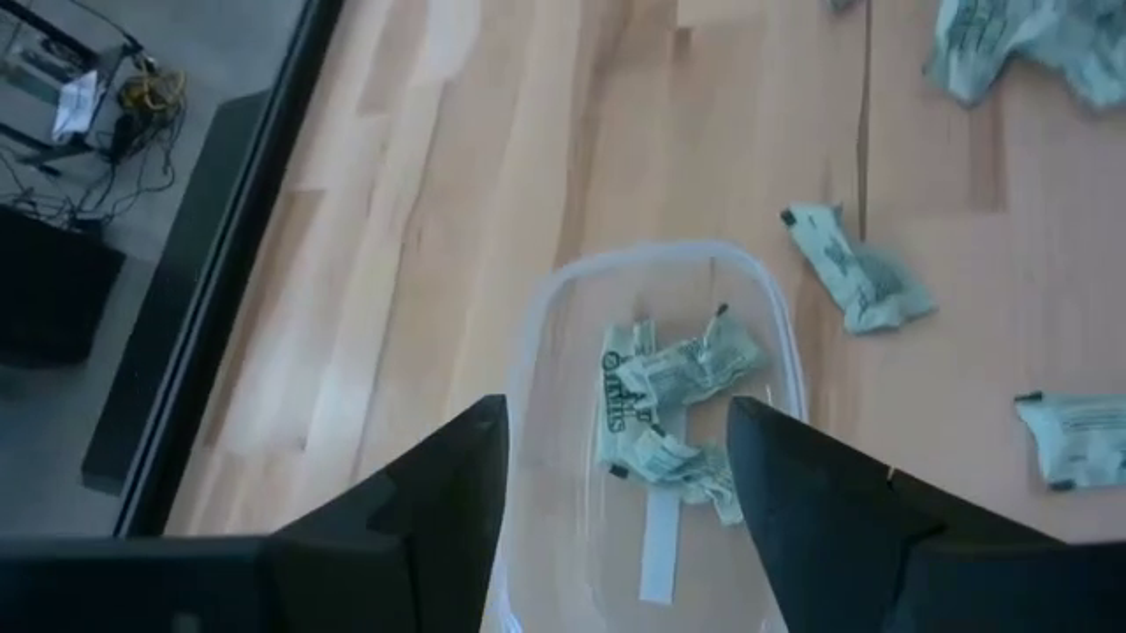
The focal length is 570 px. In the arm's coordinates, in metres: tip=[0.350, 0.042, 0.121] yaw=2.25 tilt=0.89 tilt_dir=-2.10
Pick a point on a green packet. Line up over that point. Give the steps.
Green packet: at (882, 298)
Going straight down, the gripper lands at: (721, 502)
Gap right in the image ~ 0.064 m
Gap up in the image ~ 0.064 m
Image right, in the arm's axes = (cos(yaw), sin(yaw)) = (cos(2.25), sin(2.25)) = (-0.628, 0.778)
Image up, in the arm's axes = (-sin(yaw), cos(yaw)) = (-0.778, -0.628)
Move = gap right * image right + gap up * image up = 0.064 * (-0.628, 0.778) + 0.064 * (-0.778, -0.628) = (-0.090, 0.010) m
New position = tip + move = (0.350, 0.042) + (-0.090, 0.010) = (0.260, 0.052) m
Length of the move = sqrt((-0.090)**2 + 0.010**2) = 0.091 m
Lined up to begin with (within 0.02 m)? 0.091 >= 0.02, so no
